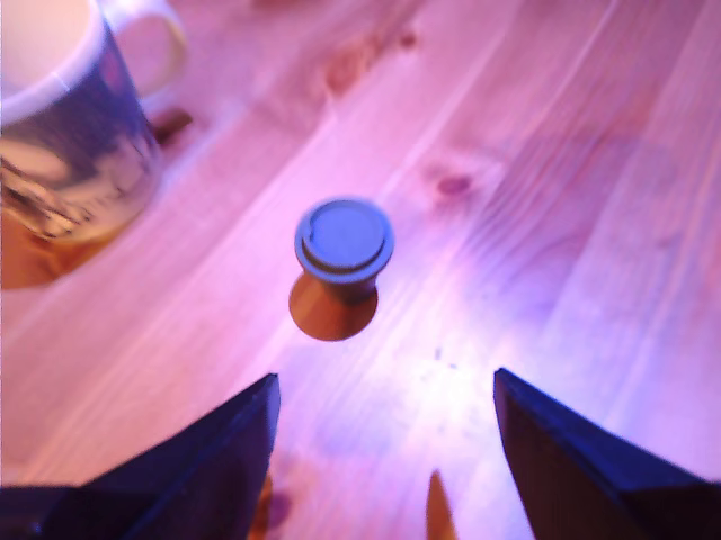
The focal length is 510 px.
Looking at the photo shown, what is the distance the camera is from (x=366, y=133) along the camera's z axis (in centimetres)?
25.2

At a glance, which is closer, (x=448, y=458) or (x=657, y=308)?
(x=448, y=458)

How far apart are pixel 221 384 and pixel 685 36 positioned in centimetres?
30.2

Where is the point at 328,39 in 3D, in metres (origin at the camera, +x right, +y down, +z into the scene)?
(-0.020, -0.130, 0.283)

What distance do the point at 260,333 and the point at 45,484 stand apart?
91 mm

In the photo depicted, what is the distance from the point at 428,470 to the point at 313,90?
193 mm

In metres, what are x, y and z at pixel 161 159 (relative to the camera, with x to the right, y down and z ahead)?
(-0.097, -0.055, 0.244)

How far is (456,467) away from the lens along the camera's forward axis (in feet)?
0.598

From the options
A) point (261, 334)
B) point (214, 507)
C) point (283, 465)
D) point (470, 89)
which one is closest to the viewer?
point (214, 507)

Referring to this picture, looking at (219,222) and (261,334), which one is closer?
(261,334)

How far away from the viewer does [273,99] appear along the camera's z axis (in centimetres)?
26.3

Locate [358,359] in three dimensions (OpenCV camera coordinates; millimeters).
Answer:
(-2, 34, 201)

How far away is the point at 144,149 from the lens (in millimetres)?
219

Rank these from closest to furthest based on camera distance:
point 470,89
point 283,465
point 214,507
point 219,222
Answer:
point 214,507, point 283,465, point 219,222, point 470,89

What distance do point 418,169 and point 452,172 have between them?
16mm

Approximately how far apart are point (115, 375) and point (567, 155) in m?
0.221

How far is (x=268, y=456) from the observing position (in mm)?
118

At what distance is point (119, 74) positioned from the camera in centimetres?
19.3

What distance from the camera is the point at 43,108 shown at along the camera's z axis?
0.163 m

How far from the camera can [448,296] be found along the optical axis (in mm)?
212

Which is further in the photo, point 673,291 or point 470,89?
point 470,89

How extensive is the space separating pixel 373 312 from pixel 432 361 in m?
0.031

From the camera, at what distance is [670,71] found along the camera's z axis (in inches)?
10.58
